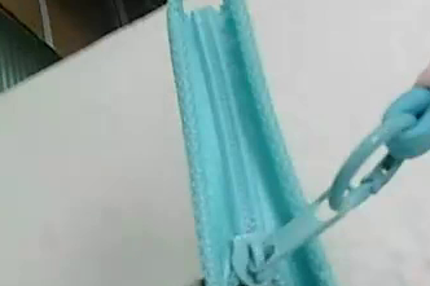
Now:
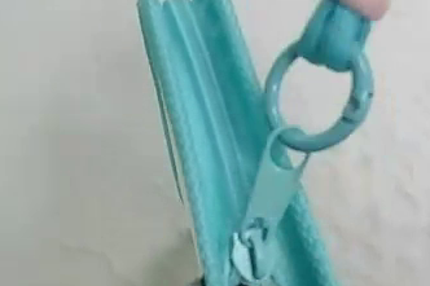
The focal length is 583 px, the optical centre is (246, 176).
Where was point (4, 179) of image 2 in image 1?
out of view
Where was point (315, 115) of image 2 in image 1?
[373, 229]
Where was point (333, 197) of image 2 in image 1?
out of view
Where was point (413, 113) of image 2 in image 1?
out of view
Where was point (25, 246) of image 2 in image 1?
out of view
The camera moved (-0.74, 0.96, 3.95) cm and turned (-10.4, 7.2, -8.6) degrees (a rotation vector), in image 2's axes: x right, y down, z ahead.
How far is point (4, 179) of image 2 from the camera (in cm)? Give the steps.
Same point in image 1: out of view, so can't triangulate
Depth by eye ≈ 36.4 cm
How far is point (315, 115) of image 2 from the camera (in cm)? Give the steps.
Same point in image 1: (373, 229)
Lens distortion: small
Without the rotation = (373, 229) rotated by (10.4, -7.2, 8.6) degrees = (297, 136)
Disparity in y = 136 - 115 = 21 px
Pixels from centre = 136 - 176 = -40 px
Depth = (focal length · move down - pixels from centre · move ahead) / disparity = (583 · 0.96 - (-40) · 3.95) / 21 = (559.68 - (-158)) / 21 = 717.68 / 21 = 34.2 cm
